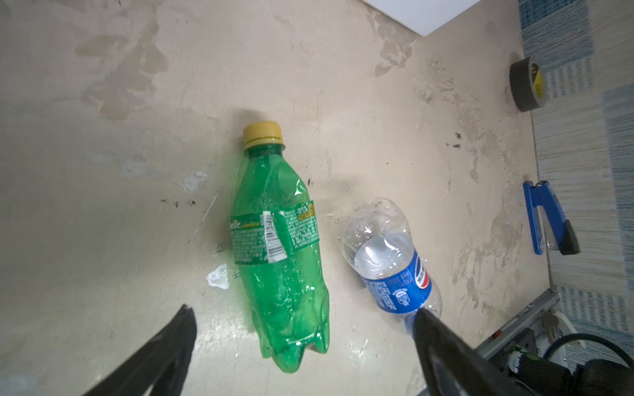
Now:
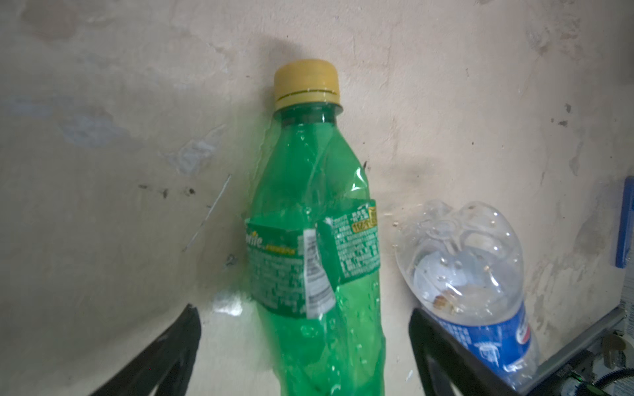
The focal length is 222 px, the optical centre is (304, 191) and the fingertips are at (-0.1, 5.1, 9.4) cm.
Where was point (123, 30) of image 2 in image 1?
[153, 111]
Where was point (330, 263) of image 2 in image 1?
[284, 238]
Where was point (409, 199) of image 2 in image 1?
[344, 203]
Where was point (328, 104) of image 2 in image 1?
[275, 144]
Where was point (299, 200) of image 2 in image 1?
[259, 196]
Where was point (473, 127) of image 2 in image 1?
[385, 153]
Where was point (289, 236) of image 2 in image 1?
[255, 215]
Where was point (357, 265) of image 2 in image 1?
[302, 240]
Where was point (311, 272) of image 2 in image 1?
[269, 235]
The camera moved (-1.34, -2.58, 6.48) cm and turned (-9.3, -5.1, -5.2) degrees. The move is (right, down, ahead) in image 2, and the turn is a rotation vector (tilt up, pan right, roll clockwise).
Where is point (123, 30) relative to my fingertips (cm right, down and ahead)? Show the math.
In image 1: (153, 111)
Lens distortion: small
Corrected for the turn = (153, 111) rotated by (9.3, 5.1, 5.2) degrees = (179, 60)
Parallax in x = 179 - 123 = 56 px
Pixels from centre = 179 - 304 = -125 px
Depth = (focal length * move right - pixels from centre * move ahead) / parallax = (222 * (-1.34) - (-125) * 6.48) / 56 = (-297.48 - (-810)) / 56 = 512.52 / 56 = 9.2 cm
Right of the camera ~ -7.5 cm
Down from the camera ~ -6.2 cm
Offset = (right, down, depth) - fingertips = (-7.5, -6.2, 9.2) - (-0.1, 5.1, 9.4) = (-7.4, -11.3, -0.2) cm
Between the fingers? no
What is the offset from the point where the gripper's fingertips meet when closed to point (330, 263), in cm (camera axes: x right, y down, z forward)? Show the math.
In image 1: (284, 238)
Lens distortion: small
Corrected for the turn = (284, 238) rotated by (9.3, 5.1, 5.2) degrees = (302, 200)
Parallax in y = 200 - 263 = -63 px
Pixels from centre = 200 - 191 = 9 px
Depth = (focal length * move down - pixels from centre * move ahead) / parallax = (222 * (-2.58) - 9 * 6.48) / (-63) = (-572.76 - 58.32) / (-63) = -631.08 / (-63) = 10.0 cm
Right of the camera ~ 1.2 cm
Down from the camera ~ 3.0 cm
Offset = (right, down, depth) - fingertips = (1.2, 3.0, 10.0) - (-0.1, 5.1, 9.4) = (1.3, -2.1, 0.6) cm
Between the fingers? maybe
